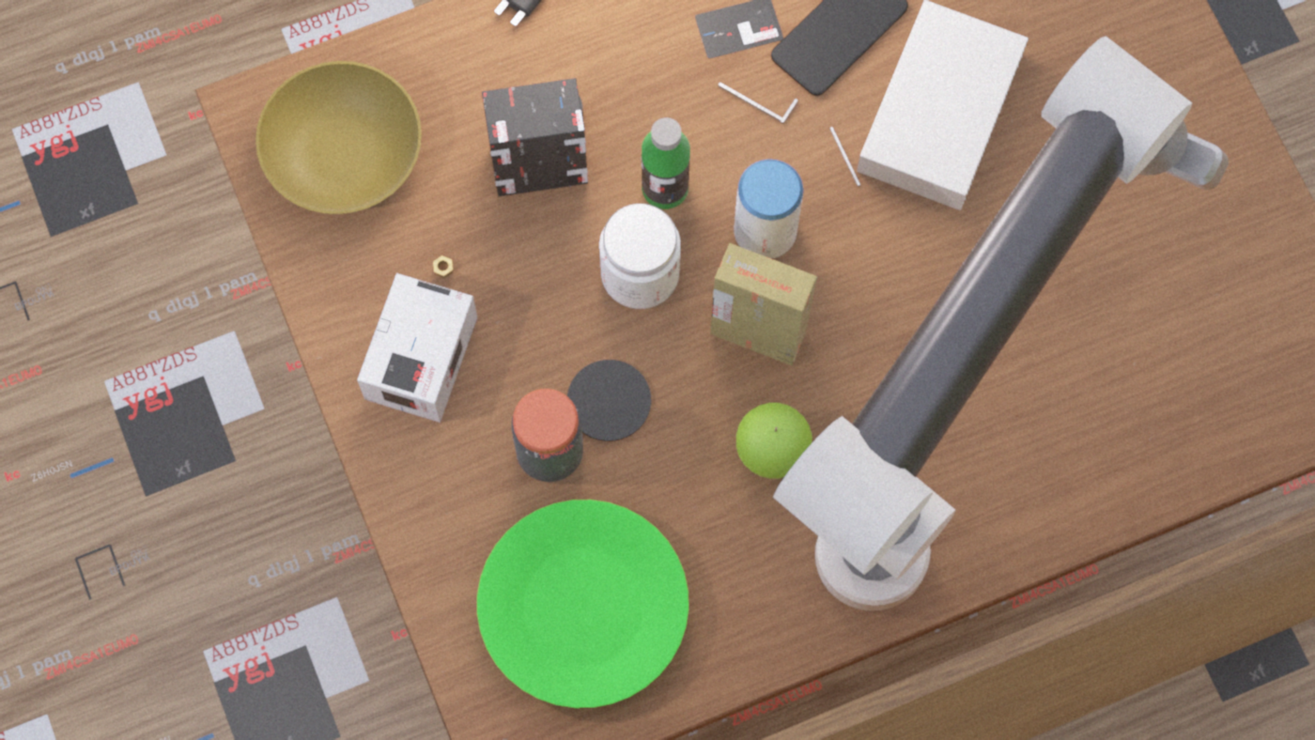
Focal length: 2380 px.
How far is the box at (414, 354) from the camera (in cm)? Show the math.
Actual size ~ 13.0 cm
Edges: (396, 408), (439, 287)
Size in the image = sqrt((439 - 396)**2 + (408 - 287)**2) = 128 px
Distance = focal length * actual size / size in the image = 2380 * 13.0 / 128 = 241.7 cm
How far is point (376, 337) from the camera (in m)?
2.404
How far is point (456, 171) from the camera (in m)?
2.531
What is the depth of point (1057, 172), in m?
1.974
